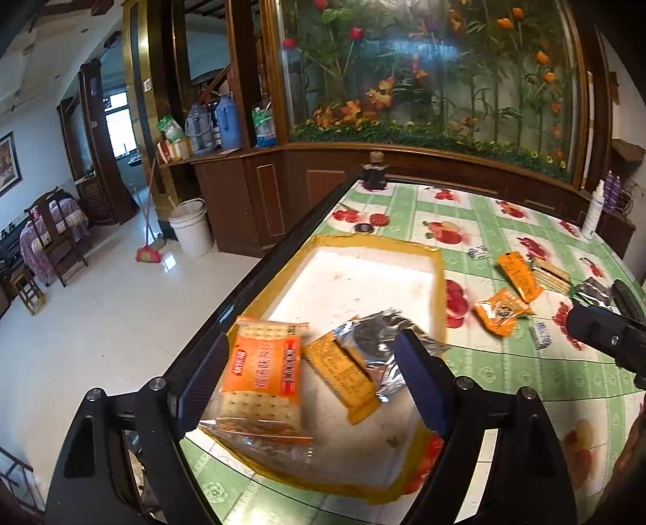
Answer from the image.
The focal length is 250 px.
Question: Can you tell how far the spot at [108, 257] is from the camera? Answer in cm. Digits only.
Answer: 203.1

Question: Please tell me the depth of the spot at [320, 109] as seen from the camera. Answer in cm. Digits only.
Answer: 118.9

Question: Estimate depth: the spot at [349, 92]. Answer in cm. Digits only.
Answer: 106.4

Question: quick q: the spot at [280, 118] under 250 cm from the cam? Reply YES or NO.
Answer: YES

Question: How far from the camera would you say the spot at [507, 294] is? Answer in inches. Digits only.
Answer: 9.6

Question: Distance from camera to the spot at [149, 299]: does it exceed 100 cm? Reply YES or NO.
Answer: YES

